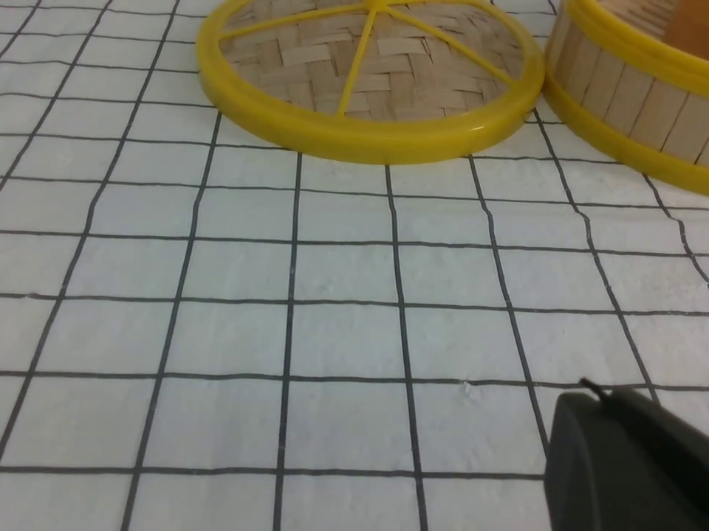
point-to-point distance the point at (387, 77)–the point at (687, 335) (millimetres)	207
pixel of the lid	(371, 67)
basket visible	Yes.
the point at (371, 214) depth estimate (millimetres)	334
